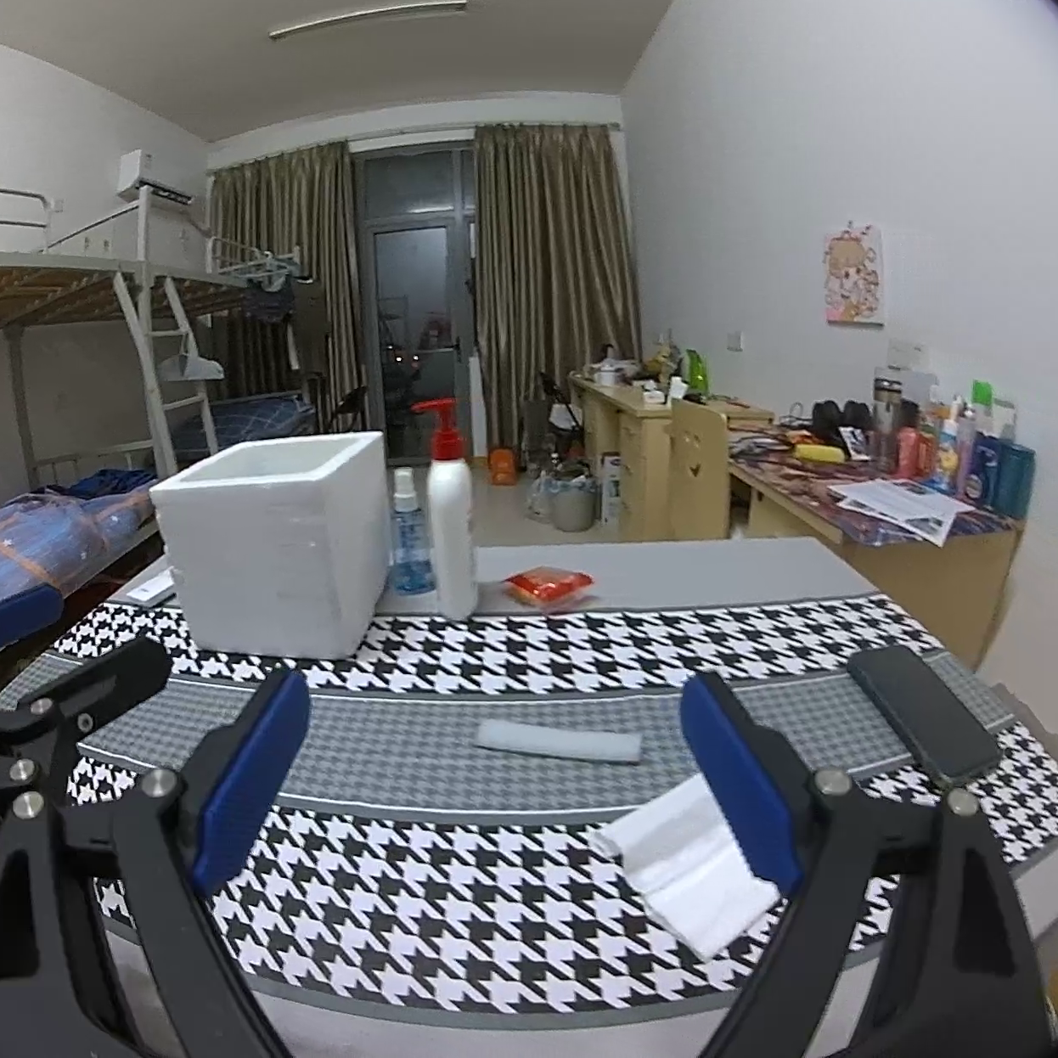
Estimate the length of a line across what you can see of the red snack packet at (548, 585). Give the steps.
Actual size ~ 8.2 cm
Endpoints: (509, 595), (591, 576)
Apparent size = sqrt((591 - 509)**2 + (595 - 576)**2) = 84 px
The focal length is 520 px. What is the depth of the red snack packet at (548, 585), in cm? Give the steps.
Distance from the camera = focal length * actual size / apparent size = 520 * 8.2 / 84 = 50.8 cm
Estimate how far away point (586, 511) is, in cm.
268.8
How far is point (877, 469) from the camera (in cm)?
96.3
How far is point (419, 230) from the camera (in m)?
3.558
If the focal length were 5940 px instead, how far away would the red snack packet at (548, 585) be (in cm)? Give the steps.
Distance from the camera = focal length * actual size / apparent size = 5940 * 8.2 / 84 = 579.9 cm
